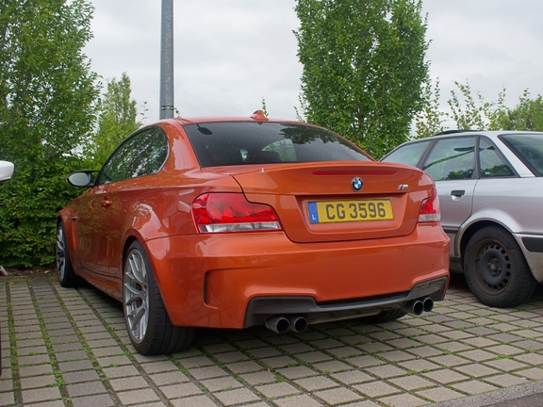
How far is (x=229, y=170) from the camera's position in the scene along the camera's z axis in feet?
11.2

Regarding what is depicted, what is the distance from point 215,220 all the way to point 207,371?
3.09 ft

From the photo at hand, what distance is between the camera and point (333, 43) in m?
14.2

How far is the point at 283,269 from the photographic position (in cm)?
318

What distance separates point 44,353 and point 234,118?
2087mm

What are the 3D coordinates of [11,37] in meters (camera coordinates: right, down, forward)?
(-3.18, -2.04, 7.32)

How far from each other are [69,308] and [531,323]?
3.90m

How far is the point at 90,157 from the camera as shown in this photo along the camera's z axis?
7923 millimetres

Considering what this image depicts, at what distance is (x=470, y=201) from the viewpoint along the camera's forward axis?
215 inches

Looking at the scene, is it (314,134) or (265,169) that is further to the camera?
(314,134)

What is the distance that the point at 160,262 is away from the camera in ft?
11.5

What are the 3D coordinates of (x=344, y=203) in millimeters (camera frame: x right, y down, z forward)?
(419, 3, 3437)

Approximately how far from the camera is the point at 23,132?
730 centimetres

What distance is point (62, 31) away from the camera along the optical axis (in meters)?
7.65

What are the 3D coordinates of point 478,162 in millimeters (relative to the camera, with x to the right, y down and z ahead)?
(1930, -383, 5605)

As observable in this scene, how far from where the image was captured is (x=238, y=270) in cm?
315

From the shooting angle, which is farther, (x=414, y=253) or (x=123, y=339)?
(x=123, y=339)

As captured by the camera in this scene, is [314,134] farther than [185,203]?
Yes

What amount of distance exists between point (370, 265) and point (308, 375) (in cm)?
72

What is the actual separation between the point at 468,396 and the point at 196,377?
1480 mm

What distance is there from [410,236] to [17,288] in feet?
14.9
